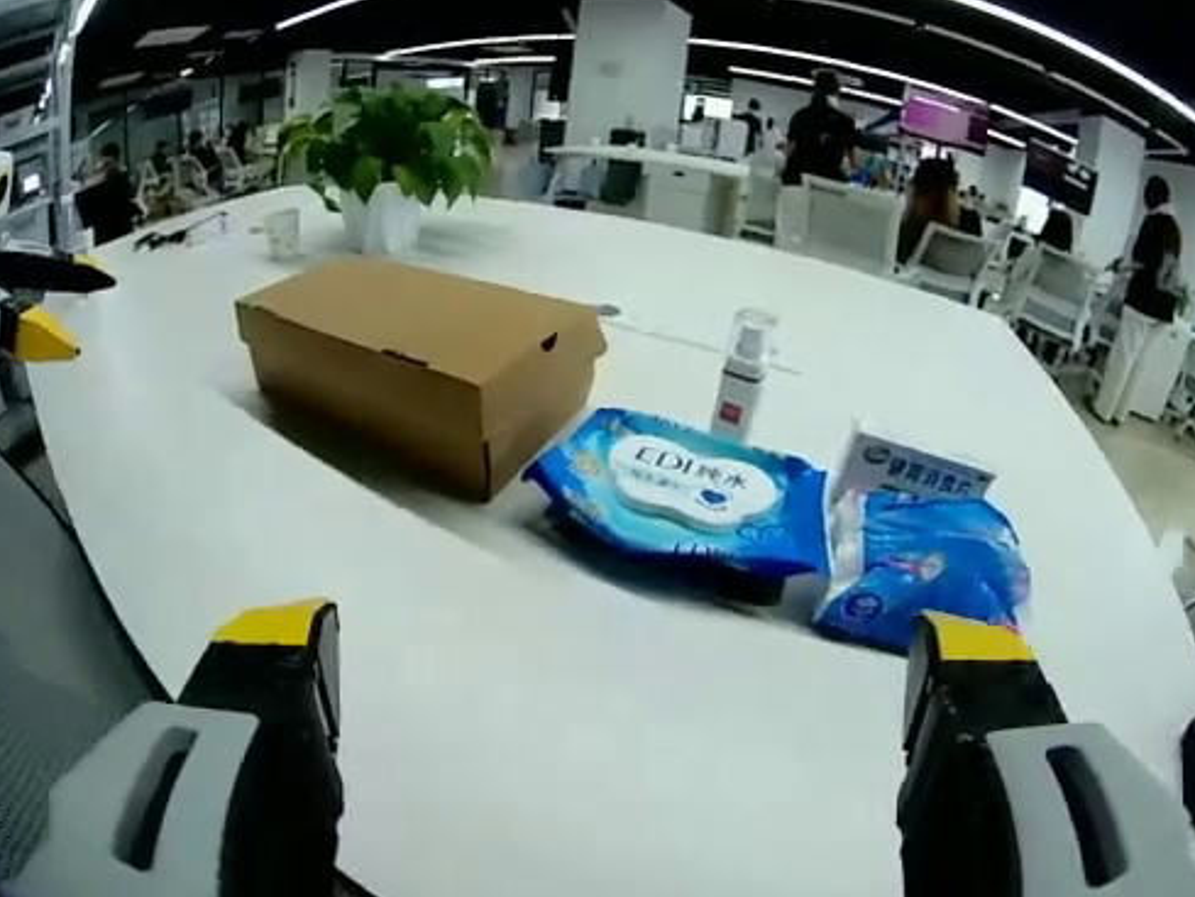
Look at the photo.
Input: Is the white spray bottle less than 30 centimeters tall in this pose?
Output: yes
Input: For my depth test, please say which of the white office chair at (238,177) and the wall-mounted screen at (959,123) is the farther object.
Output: white office chair
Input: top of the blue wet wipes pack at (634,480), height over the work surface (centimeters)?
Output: 4.2
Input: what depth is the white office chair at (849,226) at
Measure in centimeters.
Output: 198.5
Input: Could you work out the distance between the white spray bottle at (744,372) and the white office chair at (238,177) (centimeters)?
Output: 593.2
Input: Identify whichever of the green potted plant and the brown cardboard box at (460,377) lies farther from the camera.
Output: green potted plant
